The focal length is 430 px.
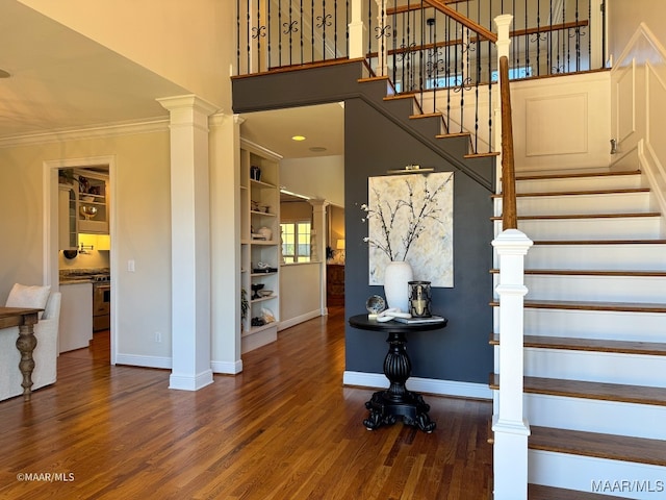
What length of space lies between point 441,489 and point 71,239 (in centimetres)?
660

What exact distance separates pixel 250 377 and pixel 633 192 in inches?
144

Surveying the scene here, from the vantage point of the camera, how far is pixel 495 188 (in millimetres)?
3494

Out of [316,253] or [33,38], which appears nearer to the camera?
[33,38]

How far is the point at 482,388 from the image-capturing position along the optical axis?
11.6 ft

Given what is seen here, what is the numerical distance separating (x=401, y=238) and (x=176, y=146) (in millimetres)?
2193

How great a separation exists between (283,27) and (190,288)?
4315 mm

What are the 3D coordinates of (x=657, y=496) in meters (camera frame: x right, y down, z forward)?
(1.41, 1.07, 1.88)

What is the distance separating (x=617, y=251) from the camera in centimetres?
289

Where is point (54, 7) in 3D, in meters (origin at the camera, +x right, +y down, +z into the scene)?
(-1.63, -1.41, 2.51)

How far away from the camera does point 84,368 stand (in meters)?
4.55

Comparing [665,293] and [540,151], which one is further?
[540,151]

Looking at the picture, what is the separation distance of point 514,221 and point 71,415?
335 cm

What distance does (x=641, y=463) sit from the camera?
73.5 inches

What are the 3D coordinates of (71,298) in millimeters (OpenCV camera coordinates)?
(-3239, 599, 5328)

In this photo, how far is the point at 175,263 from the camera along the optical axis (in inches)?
155

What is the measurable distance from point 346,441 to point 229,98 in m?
3.26

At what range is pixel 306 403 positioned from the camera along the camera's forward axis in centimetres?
348

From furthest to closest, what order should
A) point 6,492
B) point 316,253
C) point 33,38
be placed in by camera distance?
point 316,253 → point 33,38 → point 6,492

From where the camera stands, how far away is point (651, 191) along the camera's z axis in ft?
10.6

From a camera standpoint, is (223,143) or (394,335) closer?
(394,335)

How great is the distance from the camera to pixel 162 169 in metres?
4.56

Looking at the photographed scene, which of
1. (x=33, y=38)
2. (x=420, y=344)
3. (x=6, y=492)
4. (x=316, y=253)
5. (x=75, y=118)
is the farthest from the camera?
(x=316, y=253)
